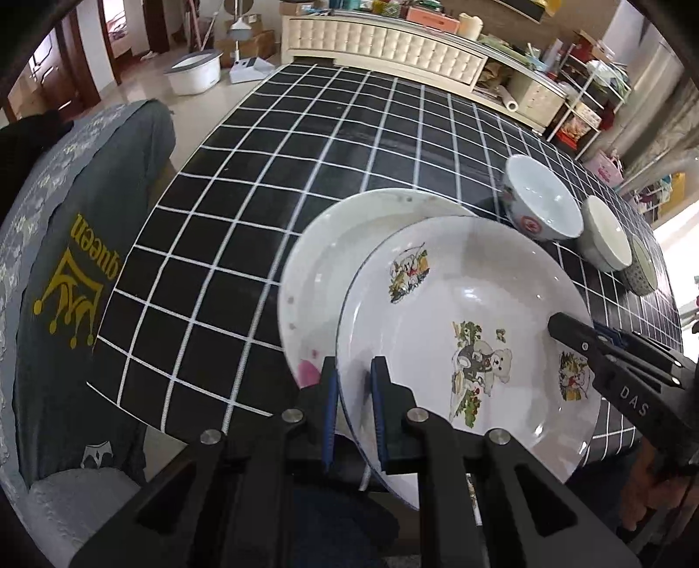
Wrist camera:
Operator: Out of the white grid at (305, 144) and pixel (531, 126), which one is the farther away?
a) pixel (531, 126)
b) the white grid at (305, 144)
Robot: a) pixel (531, 126)
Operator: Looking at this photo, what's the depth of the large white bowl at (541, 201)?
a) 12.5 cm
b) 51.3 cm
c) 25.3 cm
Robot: c) 25.3 cm
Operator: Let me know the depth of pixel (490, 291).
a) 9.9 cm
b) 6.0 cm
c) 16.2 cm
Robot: c) 16.2 cm
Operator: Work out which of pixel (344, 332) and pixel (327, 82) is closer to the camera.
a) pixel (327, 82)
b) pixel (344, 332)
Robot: b) pixel (344, 332)
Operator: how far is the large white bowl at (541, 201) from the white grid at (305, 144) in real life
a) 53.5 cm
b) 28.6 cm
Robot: b) 28.6 cm
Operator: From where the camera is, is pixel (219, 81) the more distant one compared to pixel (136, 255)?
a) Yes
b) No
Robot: a) Yes
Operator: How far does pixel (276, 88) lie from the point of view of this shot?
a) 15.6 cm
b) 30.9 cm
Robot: b) 30.9 cm
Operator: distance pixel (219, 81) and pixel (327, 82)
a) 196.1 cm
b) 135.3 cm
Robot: b) 135.3 cm
